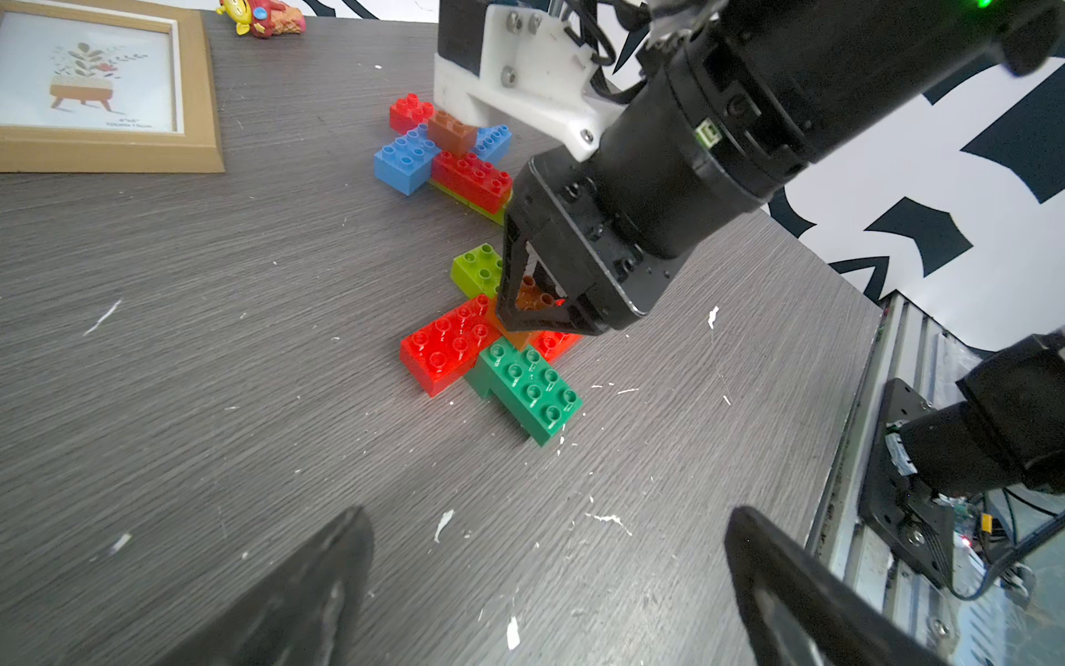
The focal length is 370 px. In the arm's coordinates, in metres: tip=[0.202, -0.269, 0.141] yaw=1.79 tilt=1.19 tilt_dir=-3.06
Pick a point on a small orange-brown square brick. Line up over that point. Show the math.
Small orange-brown square brick: at (452, 135)
Where the gripper would land: (461, 592)
Gap right in the image ~ -0.059 m
Gap up in the image ~ 0.291 m
Image right, in the arm's axes = (cos(yaw), sin(yaw)) = (cos(1.79), sin(1.79)) = (-0.217, 0.976)
Image up, in the arm's axes = (-sin(yaw), cos(yaw)) = (-0.976, -0.217)
Move = gap right * image right + gap up * image up = -0.059 * (-0.217, 0.976) + 0.291 * (-0.976, -0.217) = (-0.271, -0.121) m
Target = tip + move = (0.202, -0.269) + (-0.271, -0.121) = (-0.069, -0.390) m
Distance to move = sqrt((-0.271)**2 + (-0.121)**2) = 0.297 m
Lined up before moving (within 0.02 m)? 0.297 >= 0.02, so no
